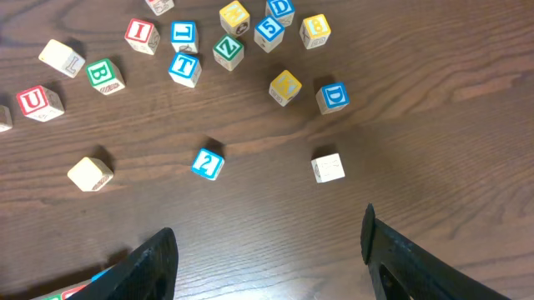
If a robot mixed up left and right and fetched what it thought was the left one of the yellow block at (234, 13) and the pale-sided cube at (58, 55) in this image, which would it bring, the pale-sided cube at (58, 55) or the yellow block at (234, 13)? the yellow block
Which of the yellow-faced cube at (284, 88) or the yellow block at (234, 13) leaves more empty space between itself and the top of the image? the yellow-faced cube
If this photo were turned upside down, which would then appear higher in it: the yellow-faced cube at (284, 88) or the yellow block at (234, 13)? the yellow-faced cube
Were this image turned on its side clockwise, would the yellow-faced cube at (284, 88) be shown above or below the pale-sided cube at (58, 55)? below
